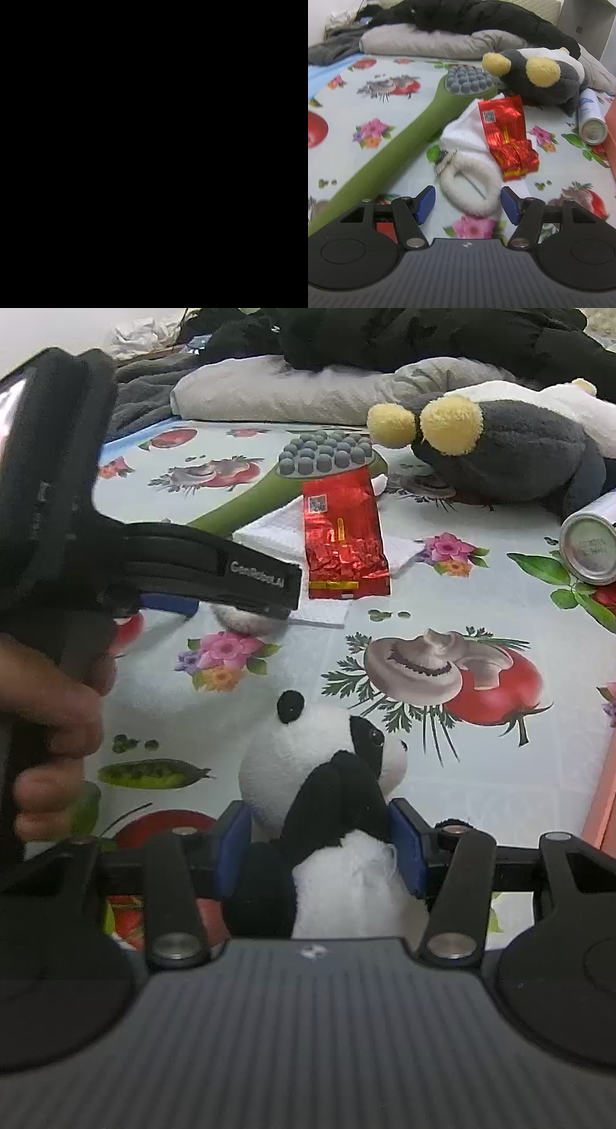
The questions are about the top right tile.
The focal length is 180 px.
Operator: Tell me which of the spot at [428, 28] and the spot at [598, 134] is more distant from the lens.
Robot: The spot at [428, 28]
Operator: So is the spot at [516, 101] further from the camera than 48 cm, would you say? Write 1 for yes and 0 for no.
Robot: 0
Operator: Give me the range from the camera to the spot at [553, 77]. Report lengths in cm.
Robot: 22.6 cm
